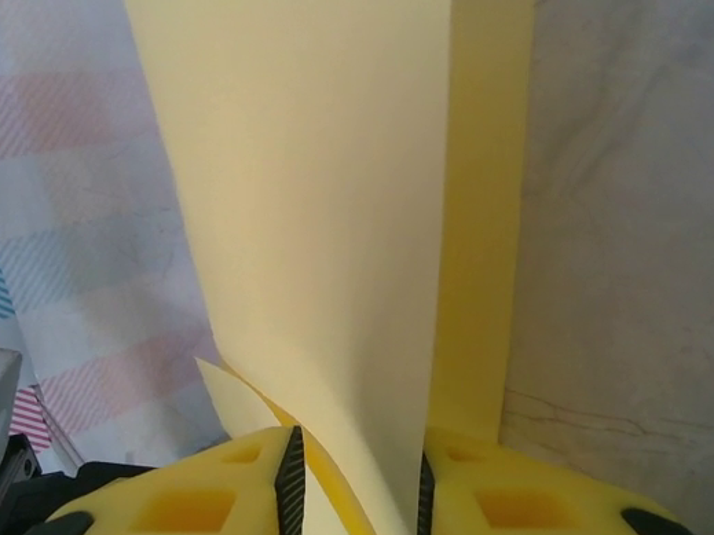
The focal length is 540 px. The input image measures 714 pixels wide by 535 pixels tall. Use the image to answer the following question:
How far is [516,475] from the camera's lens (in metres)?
0.072

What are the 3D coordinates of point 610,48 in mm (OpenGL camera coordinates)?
(30, 26, -63)

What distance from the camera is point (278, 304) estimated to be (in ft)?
0.421

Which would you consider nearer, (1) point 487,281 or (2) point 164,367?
(1) point 487,281

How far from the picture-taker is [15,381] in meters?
0.154

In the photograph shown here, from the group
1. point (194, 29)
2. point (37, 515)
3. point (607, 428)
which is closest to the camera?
point (607, 428)

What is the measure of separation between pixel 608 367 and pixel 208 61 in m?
0.100

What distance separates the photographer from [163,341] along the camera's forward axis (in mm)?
218

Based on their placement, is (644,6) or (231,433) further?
(231,433)

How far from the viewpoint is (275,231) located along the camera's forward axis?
0.386 feet

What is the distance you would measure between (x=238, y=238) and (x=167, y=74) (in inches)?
1.82

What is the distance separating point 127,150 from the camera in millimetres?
186

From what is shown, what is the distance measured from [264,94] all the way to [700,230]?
7.8 centimetres

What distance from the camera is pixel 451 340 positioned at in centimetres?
8.9

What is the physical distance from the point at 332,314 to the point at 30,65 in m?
0.225

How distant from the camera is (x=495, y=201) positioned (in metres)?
0.079

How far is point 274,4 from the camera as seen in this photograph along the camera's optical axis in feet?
0.312

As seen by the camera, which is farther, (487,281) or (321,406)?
(321,406)

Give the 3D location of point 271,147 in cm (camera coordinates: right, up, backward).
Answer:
(-1.7, 2.4, -10.9)

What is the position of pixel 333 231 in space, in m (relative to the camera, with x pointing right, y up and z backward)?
(-0.004, 0.007, -0.102)

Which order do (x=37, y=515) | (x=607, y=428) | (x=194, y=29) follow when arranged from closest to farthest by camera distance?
(x=607, y=428) < (x=194, y=29) < (x=37, y=515)

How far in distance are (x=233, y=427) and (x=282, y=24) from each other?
137mm

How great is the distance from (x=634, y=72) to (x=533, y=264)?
2.9 cm
